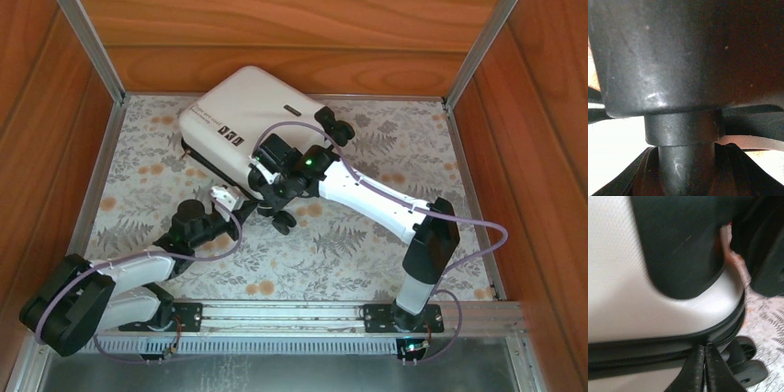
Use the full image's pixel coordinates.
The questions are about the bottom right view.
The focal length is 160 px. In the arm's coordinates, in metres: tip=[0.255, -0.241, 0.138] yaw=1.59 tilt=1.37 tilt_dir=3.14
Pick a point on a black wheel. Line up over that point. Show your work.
Black wheel: at (745, 363)
Going straight down, the gripper lands at: (704, 351)
Gap right in the picture ≈ 0.052 m
Gap up in the picture ≈ 0.040 m (measured in the arm's xy plane; from this camera angle, the point appears below the landing spot)
Picture right, in the arm's axes = (cos(yaw), sin(yaw)) = (cos(1.59), sin(1.59)) = (-0.019, 1.000)
Picture up, in the arm's axes = (-sin(yaw), cos(yaw)) = (-1.000, -0.019)
Move = gap right × picture right + gap up × picture up = 0.052 × (-0.019, 1.000) + 0.040 × (-1.000, -0.019) = (-0.041, 0.051) m
Target = tip + move = (0.255, -0.241) + (-0.041, 0.051) = (0.214, -0.190) m
Distance to move = √((-0.041)² + 0.051²) = 0.065 m
Already lined up (within 0.02 m)? 0.065 ≥ 0.02, so no
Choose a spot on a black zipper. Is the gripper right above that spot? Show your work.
Black zipper: at (630, 359)
Going straight down, the gripper lands at: (704, 351)
Gap right in the picture ≈ -0.043 m
Gap up in the picture ≈ -0.003 m
Picture right, in the arm's axes = (cos(yaw), sin(yaw)) = (cos(1.59), sin(1.59)) = (-0.019, 1.000)
Picture up, in the arm's axes = (-sin(yaw), cos(yaw)) = (-1.000, -0.019)
Move = gap right × picture right + gap up × picture up = -0.043 × (-0.019, 1.000) + (-0.003) × (-1.000, -0.019) = (0.004, -0.043) m
Target = tip + move = (0.255, -0.241) + (0.004, -0.043) = (0.259, -0.284) m
Distance to move = √(0.004² + (-0.043)²) = 0.043 m
Lined up (within 0.02 m)? 0.043 ≥ 0.02, so no
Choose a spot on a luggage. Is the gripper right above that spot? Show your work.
Luggage: at (605, 279)
Going straight down, the gripper lands at: (704, 351)
Gap right in the picture ≈ -0.043 m
Gap up in the picture ≈ -0.002 m
Picture right, in the arm's axes = (cos(yaw), sin(yaw)) = (cos(1.59), sin(1.59)) = (-0.019, 1.000)
Picture up, in the arm's axes = (-sin(yaw), cos(yaw)) = (-1.000, -0.019)
Move = gap right × picture right + gap up × picture up = -0.043 × (-0.019, 1.000) + (-0.002) × (-1.000, -0.019) = (0.003, -0.043) m
Target = tip + move = (0.255, -0.241) + (0.003, -0.043) = (0.258, -0.284) m
Distance to move = √(0.003² + (-0.043)²) = 0.043 m
Lined up (within 0.02 m)? 0.043 ≥ 0.02, so no
